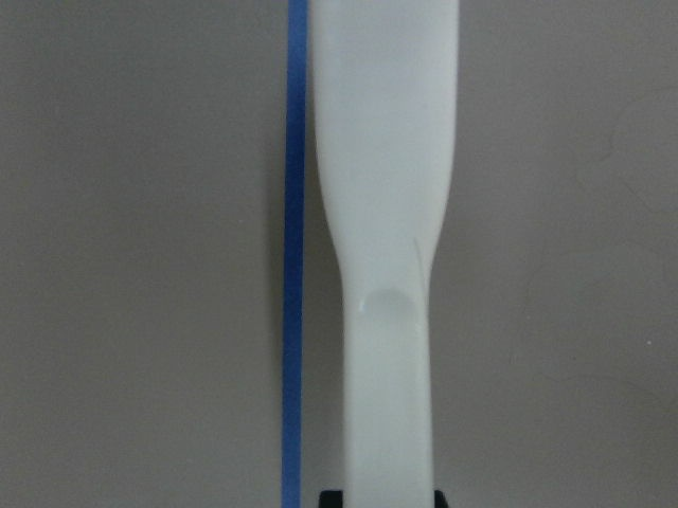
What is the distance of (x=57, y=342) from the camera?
257 mm

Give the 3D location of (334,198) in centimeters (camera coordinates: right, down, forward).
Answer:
(-0.2, -1.9, 17.3)

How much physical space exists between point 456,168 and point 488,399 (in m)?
0.128

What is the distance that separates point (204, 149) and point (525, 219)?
0.177m

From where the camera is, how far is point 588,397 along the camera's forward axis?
275mm

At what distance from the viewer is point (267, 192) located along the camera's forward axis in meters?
0.260

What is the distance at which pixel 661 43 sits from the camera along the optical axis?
0.885ft

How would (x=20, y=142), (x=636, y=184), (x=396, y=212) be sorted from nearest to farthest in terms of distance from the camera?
(x=396, y=212), (x=20, y=142), (x=636, y=184)

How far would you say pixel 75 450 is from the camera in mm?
259

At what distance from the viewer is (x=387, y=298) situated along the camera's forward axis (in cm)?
16.5

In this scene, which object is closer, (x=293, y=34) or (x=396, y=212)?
(x=396, y=212)

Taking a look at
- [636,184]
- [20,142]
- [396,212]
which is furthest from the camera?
[636,184]

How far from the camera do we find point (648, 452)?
27.8 centimetres

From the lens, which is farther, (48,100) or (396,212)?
(48,100)

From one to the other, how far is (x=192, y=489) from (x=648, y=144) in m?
0.314

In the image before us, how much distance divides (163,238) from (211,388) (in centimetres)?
8.4

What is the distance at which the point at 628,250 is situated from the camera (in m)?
0.273

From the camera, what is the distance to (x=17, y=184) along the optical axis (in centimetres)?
25.3

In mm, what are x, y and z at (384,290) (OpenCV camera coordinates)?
(15, 13, 166)

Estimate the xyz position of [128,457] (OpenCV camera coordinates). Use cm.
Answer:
(-11.3, 10.9, 26.0)

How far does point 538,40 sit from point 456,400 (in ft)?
0.662

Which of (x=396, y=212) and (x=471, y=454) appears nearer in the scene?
(x=396, y=212)

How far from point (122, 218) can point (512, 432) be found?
0.241 meters
